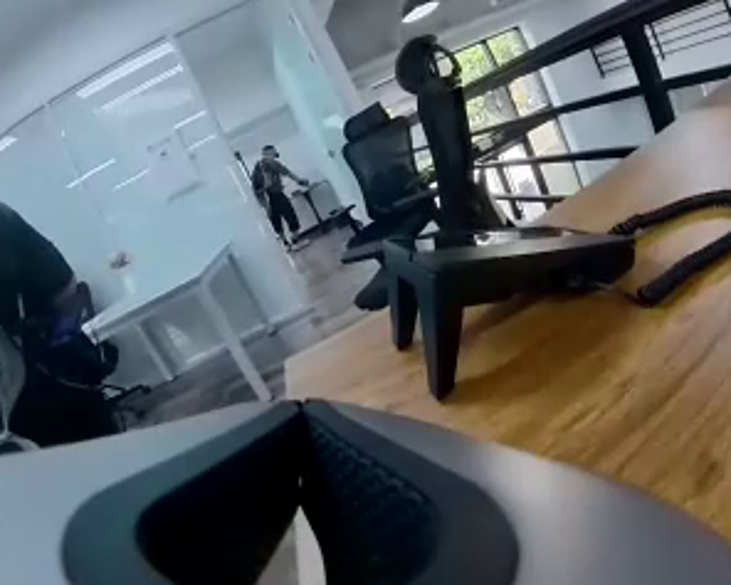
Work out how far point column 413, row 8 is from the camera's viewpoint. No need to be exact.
385 centimetres
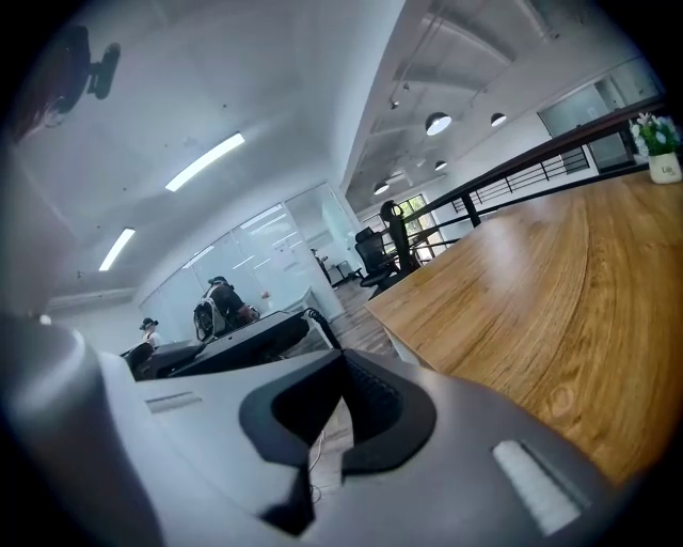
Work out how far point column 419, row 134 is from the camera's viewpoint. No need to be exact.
384 centimetres
